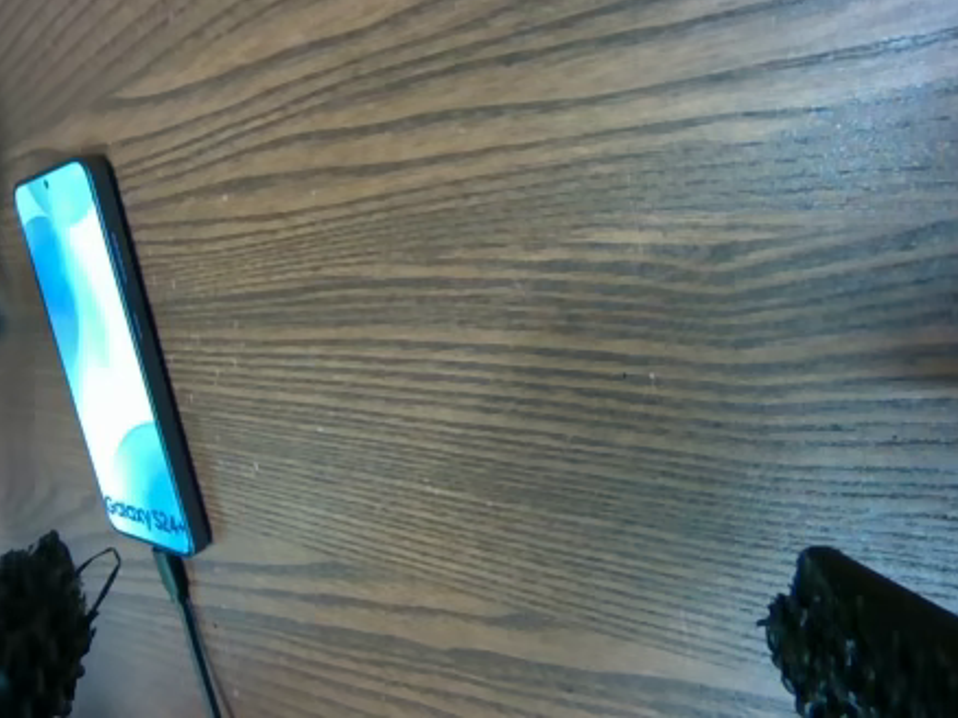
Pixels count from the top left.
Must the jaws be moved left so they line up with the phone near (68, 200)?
Yep
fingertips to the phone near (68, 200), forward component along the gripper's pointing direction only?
0.185 metres
